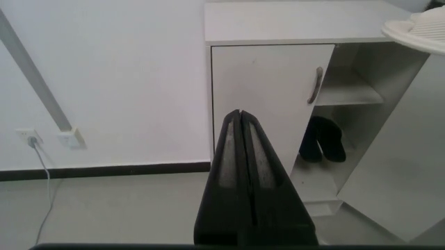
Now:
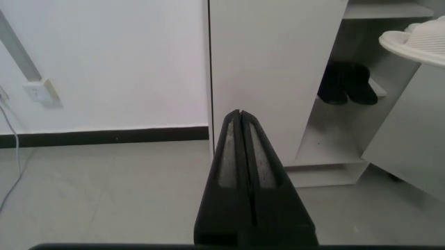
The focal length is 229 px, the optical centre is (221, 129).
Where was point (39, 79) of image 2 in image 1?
[70, 129]
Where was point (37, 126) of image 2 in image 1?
[64, 162]
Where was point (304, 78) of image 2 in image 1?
[285, 150]
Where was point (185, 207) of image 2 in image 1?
[192, 235]
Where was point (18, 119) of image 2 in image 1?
[48, 158]
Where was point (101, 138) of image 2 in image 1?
[118, 171]
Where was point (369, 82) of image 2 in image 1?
[341, 140]
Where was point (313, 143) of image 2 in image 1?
[297, 182]
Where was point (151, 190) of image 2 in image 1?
[162, 219]
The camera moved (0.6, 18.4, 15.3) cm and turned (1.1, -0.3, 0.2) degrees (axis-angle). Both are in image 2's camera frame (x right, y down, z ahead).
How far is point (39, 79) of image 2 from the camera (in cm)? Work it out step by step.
In image 1: (70, 129)
Lens distortion: small
Corrected for the turn = (70, 129) rotated by (-1.1, 0.3, -0.2) degrees = (72, 134)
Disparity in y = 134 − 79 = 55 px
Pixels from centre = 134 − 129 = 5 px
Depth = (focal length × move down − pixels from centre × move ahead) / disparity = (229 × 18.4 − 5 × 15.3) / 55 = (4213.6 − 76.5) / 55 = 4137.1 / 55 = 75.2 cm
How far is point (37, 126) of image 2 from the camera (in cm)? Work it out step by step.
In image 1: (64, 162)
Lens distortion: small
Corrected for the turn = (64, 162) rotated by (-1.1, 0.3, -0.2) degrees = (65, 167)
Disparity in y = 167 − 126 = 41 px
Pixels from centre = 167 − 129 = 38 px
Depth = (focal length × move down − pixels from centre × move ahead) / disparity = (229 × 18.4 − 38 × 15.3) / 41 = (4213.6 − 581.4) / 41 = 3632.2 / 41 = 88.6 cm
